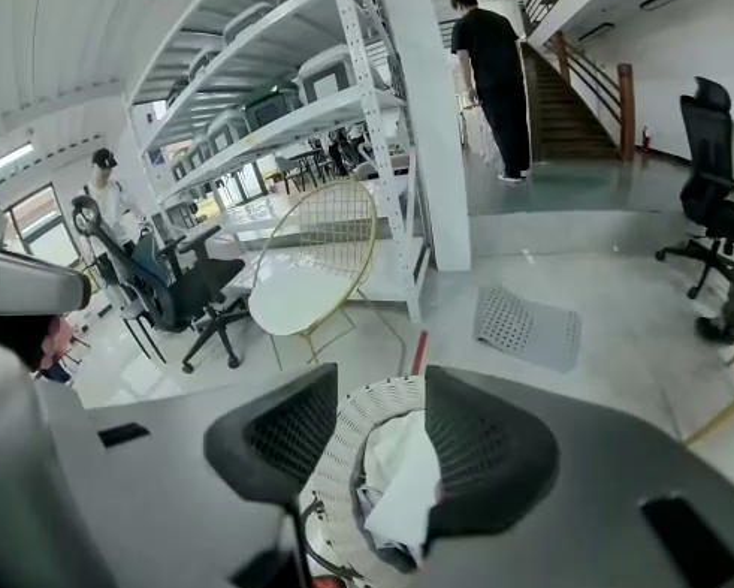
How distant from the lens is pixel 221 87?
2.831ft

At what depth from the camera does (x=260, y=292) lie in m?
0.774

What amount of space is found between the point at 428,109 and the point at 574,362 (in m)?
1.293

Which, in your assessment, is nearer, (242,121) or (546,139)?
(242,121)

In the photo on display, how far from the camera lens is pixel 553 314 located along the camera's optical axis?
86.3 centimetres

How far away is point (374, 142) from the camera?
652mm

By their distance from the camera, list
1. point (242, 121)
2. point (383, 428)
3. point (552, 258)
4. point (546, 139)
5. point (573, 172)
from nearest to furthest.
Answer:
1. point (383, 428)
2. point (242, 121)
3. point (552, 258)
4. point (573, 172)
5. point (546, 139)

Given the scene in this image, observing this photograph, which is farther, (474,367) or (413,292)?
(413,292)

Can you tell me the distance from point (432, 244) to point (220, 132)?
4.838 ft

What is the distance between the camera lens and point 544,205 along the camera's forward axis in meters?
1.120

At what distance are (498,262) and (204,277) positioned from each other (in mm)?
1723

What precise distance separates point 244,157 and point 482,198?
1721 millimetres

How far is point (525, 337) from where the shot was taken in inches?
33.03

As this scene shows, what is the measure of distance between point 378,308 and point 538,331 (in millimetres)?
815

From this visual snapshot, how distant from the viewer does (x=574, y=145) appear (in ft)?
6.115

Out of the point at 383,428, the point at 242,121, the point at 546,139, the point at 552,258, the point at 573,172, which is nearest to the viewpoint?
the point at 383,428

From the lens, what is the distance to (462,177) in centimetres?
99.6

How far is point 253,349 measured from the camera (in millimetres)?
1290

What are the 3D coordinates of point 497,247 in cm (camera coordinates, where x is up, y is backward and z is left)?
(28.8, -131.2, -85.2)

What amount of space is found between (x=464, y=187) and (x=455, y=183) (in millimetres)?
54

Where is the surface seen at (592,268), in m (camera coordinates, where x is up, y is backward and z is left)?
(0.104, -0.957, -1.319)

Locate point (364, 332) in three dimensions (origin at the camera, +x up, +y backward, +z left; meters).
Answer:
(-0.201, -1.167, 0.016)

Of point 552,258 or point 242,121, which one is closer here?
point 242,121
